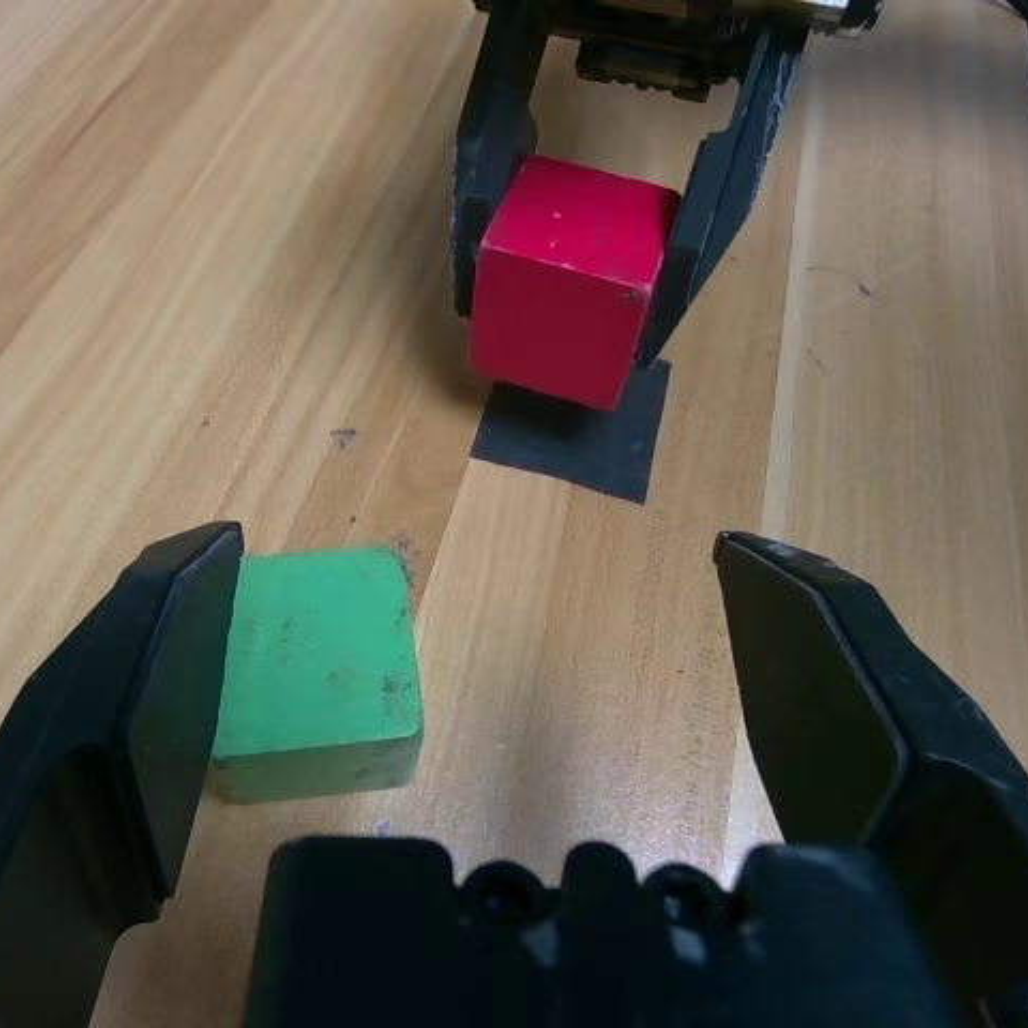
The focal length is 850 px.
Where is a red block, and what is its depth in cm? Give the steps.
Pixel: (575, 245)
Opposite edges: (533, 388), (595, 169)
Size in pixels = sqrt((595 - 533)^2 + (388 - 169)^2) = 228 px
Actual size: about 5.3 cm
Depth = focal length * actual size / size in pixels = 850 * 5.3 / 228 = 19.8 cm
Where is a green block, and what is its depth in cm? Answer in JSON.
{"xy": [322, 716], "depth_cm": 15.2}
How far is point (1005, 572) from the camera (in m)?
0.218
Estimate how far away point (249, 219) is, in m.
0.278
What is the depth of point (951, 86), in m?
0.333
